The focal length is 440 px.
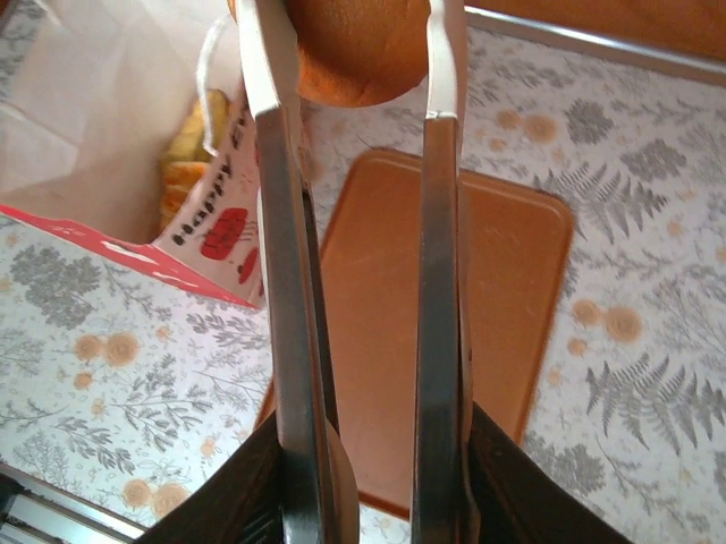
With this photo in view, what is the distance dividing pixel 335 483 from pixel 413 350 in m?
0.41

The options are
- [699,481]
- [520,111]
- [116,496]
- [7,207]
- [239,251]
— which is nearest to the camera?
[7,207]

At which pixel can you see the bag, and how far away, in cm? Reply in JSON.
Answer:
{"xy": [103, 125], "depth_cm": 35.0}

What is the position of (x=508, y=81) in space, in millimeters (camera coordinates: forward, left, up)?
(558, -183, 248)

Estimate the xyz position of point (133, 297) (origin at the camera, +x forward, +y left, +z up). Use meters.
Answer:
(0.525, 0.277, -0.025)

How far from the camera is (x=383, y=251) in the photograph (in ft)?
1.68

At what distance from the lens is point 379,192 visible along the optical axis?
1.738ft

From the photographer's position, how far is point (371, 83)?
137mm

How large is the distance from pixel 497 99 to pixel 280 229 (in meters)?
0.55

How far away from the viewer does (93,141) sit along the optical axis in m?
0.34

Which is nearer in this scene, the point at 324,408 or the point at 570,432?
the point at 324,408

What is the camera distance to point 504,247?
50.4 centimetres

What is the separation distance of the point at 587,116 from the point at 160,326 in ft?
1.88

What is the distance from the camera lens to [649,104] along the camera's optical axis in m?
0.54

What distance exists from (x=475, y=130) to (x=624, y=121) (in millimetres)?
180

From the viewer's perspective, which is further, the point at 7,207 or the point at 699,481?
the point at 699,481

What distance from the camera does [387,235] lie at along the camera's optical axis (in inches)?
20.33

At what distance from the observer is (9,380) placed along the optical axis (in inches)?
20.15

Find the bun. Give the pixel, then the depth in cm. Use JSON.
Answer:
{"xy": [357, 45], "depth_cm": 12.7}
